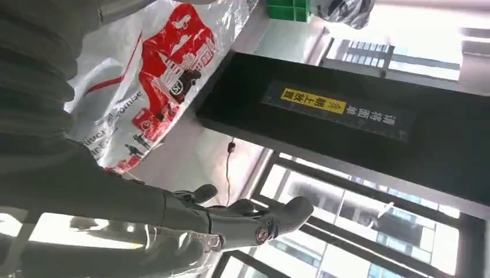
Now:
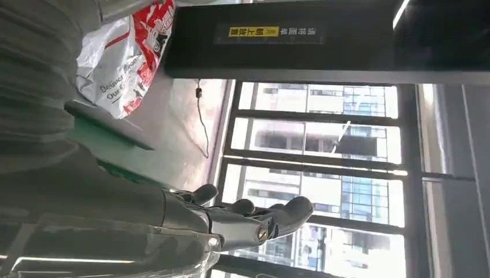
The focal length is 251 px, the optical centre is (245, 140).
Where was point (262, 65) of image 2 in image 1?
[312, 146]
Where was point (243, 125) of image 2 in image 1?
[279, 174]
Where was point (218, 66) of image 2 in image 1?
[257, 132]
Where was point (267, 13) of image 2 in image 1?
[336, 82]
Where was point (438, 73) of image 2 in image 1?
out of view
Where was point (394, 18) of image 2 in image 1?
out of view
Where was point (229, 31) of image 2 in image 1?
[283, 92]
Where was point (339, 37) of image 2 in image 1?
[429, 139]
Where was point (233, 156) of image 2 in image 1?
[260, 202]
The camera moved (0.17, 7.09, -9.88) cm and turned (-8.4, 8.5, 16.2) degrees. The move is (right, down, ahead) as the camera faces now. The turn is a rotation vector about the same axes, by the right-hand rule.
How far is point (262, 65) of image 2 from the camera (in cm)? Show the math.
Match in image 1: (312, 146)
Lens distortion: small
Corrected for the turn = (312, 146) rotated by (8.4, -8.5, -16.2) degrees = (268, 96)
Shift in y = 96 - 65 = 31 px
Pixels from centre = 96 - 140 = -44 px
Depth = (focal length * move down - pixels from centre * move ahead) / shift = (251 * 7.09 - (-44) * (-9.88)) / 31 = (1779.59 - 434.72) / 31 = 1344.87 / 31 = 43.4 cm
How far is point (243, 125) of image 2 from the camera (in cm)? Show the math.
Match in image 1: (279, 174)
Lens distortion: small
Corrected for the turn = (279, 174) rotated by (8.4, -8.5, -16.2) degrees = (245, 132)
Shift in y = 132 - 125 = 7 px, too small to triangulate
Estimated depth ~ 302.5 cm
